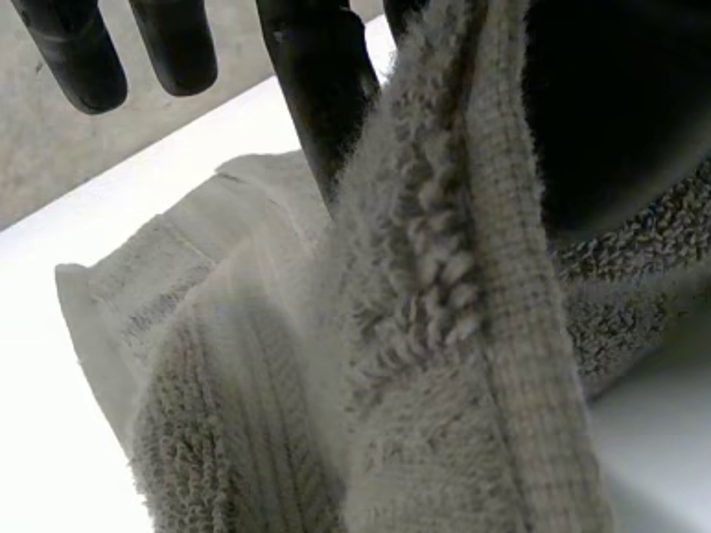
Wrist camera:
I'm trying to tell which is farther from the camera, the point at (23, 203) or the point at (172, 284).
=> the point at (23, 203)
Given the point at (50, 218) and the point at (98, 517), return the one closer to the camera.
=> the point at (98, 517)
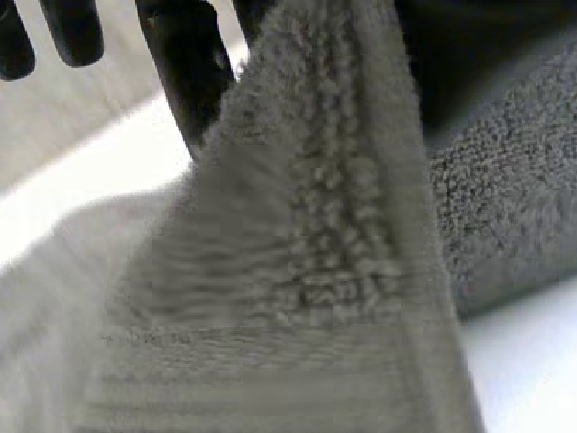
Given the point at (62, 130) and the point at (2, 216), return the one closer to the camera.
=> the point at (2, 216)
